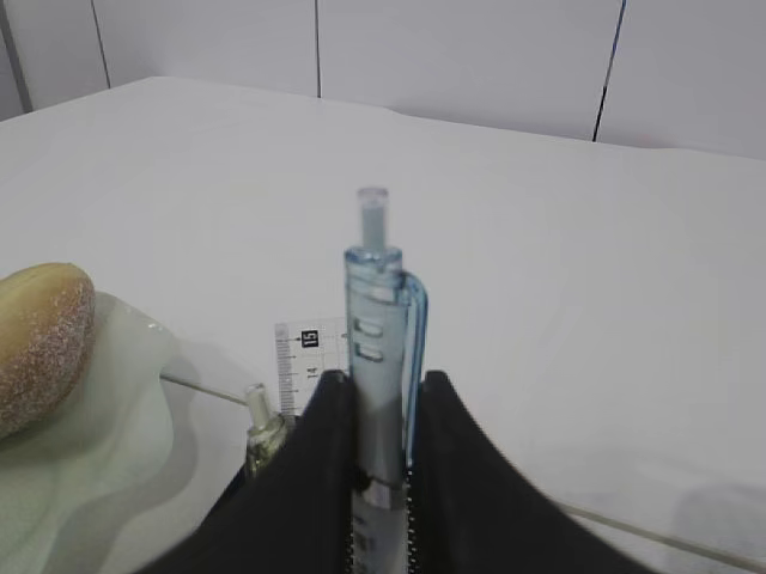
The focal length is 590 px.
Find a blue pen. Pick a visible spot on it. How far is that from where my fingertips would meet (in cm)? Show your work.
Where the fingertips would meet: pixel (379, 387), depth: about 12.1 cm
Blue pen: pixel (387, 301), depth: about 10.3 cm
Forward = object depth - fingertip depth = 10.3 - 12.1 = -1.8 cm
Right of the fingertips: about 0.2 cm
Down from the fingertips: about -1.9 cm
Distance = sqrt(forward^2 + right^2 + down^2) = sqrt((-1.8)^2 + 0.2^2 + (-1.9)^2) = 2.6 cm
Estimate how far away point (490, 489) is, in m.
0.076
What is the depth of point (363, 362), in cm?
10.7
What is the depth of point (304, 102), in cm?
89.5
